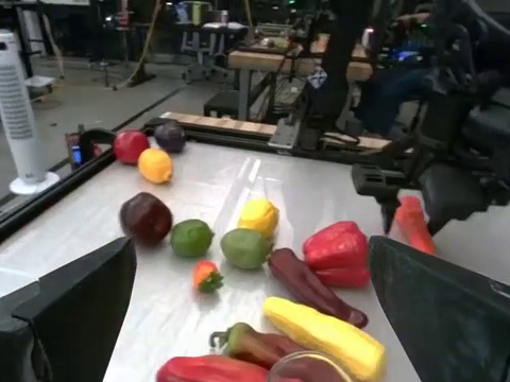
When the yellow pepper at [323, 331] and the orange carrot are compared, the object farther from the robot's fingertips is the orange carrot.
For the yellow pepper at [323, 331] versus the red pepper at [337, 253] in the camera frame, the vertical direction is down.
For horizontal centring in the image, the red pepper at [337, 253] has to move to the left.
